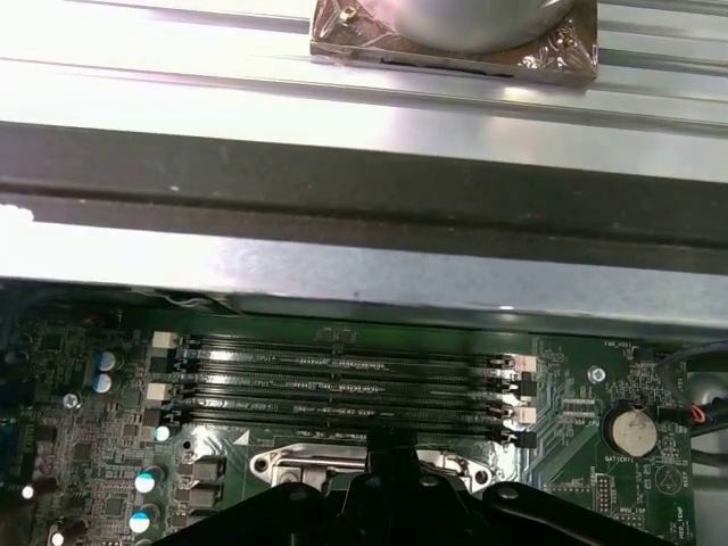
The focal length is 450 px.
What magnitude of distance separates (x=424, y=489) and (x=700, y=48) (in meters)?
0.302

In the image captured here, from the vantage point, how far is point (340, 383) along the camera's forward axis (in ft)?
0.639

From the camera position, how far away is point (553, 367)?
0.202 metres

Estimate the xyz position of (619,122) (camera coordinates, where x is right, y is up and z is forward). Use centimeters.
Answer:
(14.4, 8.7, 25.0)

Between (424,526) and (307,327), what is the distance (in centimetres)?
11.1

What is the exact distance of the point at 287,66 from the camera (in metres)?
0.246

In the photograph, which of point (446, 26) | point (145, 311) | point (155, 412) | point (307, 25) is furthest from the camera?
point (307, 25)

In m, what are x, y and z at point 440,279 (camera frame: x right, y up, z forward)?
(0.009, 0.000, 0.054)

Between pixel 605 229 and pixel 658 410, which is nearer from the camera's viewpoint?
pixel 605 229

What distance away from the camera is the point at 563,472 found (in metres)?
0.195

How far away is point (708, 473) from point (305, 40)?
0.990 ft

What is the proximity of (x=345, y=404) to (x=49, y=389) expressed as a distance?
0.126 meters

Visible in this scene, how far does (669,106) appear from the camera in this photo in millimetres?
253

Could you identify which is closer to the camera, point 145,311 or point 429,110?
point 145,311

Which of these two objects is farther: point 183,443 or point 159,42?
point 159,42

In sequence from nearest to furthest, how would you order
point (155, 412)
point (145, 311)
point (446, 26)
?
point (155, 412) → point (145, 311) → point (446, 26)

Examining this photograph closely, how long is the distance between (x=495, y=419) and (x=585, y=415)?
4.2 cm

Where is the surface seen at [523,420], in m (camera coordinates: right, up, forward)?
(0.071, -0.062, 0.195)

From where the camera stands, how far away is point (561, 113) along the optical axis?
9.80 inches

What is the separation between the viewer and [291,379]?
19.4 cm

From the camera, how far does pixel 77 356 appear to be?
0.192 m

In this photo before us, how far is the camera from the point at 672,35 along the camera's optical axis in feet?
0.861

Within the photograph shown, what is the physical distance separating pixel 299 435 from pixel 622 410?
141 mm
